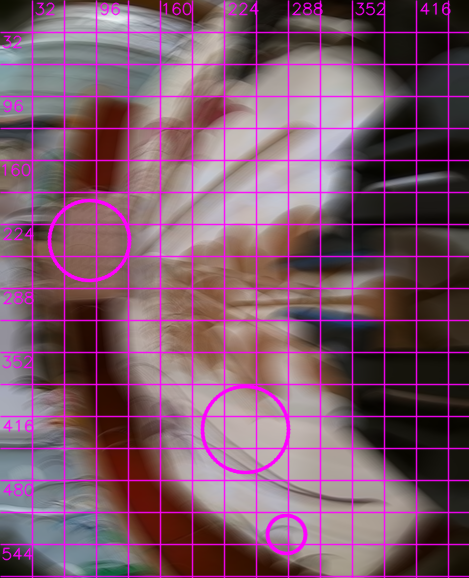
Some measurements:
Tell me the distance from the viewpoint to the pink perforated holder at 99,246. ~0.287 meters
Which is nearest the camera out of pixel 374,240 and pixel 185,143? pixel 374,240
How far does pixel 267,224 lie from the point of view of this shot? ~0.145 meters
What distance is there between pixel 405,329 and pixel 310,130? ~0.129 meters
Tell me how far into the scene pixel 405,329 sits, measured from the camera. ~0.080 meters
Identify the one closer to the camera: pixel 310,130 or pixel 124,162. pixel 310,130
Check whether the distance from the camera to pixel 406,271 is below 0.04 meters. no
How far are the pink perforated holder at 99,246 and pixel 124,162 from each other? ~0.530 meters
